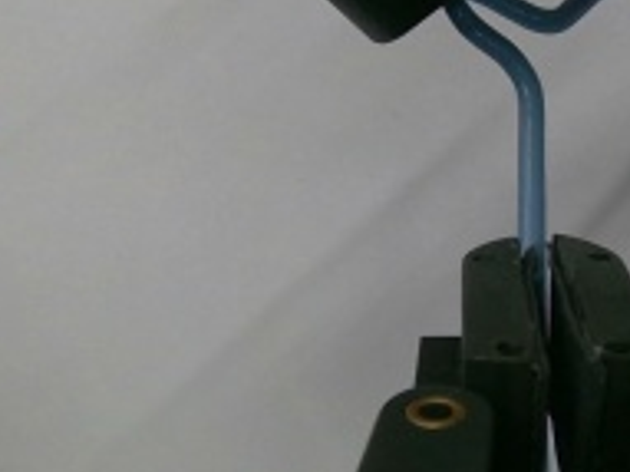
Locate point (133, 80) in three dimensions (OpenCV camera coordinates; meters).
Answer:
(-0.056, -0.049, 0.247)

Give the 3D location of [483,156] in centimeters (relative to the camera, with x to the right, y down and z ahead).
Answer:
(4.4, -2.1, 18.5)

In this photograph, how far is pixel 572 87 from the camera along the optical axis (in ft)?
0.601

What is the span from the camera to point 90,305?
21.2 cm

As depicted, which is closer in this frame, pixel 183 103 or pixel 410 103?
pixel 410 103

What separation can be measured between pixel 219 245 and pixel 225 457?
5.7cm

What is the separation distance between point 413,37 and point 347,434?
0.116 metres

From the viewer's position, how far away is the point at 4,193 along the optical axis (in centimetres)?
24.5

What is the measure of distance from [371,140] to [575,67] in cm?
5.9

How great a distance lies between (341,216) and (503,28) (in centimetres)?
7.1

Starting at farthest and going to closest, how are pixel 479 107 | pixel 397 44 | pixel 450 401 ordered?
1. pixel 397 44
2. pixel 479 107
3. pixel 450 401

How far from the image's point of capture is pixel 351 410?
0.552 feet

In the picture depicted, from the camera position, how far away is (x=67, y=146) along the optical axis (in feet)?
0.801

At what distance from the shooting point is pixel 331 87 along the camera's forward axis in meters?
0.215

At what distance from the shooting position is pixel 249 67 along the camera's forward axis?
0.230 m

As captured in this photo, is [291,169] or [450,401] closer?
[450,401]

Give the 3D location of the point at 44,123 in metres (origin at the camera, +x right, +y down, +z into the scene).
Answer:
(-0.084, -0.036, 0.253)

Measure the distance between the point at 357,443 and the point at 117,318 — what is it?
7.9 centimetres

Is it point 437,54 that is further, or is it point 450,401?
point 437,54

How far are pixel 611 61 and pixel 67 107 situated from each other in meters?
0.172

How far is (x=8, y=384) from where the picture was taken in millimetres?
211

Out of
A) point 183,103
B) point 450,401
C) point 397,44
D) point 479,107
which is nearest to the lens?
point 450,401

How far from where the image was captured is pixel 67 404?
0.200 meters
